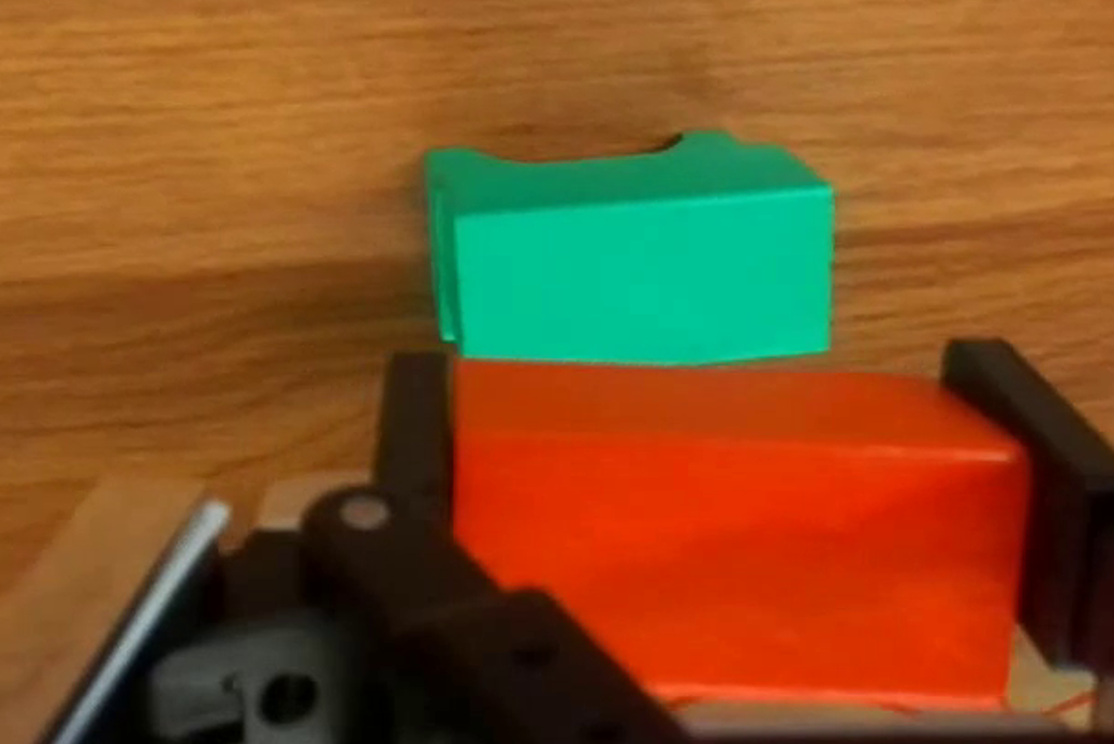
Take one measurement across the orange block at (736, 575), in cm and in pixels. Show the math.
Physical size ≈ 3.8 cm
Opposite edges: (733, 697), (743, 369)
Size in pixels = √((743 − 733)² + (697 − 369)²) = 328 px
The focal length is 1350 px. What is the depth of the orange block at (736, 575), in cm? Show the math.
Depth = focal length × physical size / size in pixels = 1350 × 3.8 / 328 = 15.6 cm
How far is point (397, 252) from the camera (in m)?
0.267
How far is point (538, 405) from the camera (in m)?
0.148
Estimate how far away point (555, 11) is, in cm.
25.4
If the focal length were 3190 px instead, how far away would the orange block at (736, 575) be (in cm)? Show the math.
Depth = focal length × physical size / size in pixels = 3190 × 3.8 / 328 = 37.0 cm
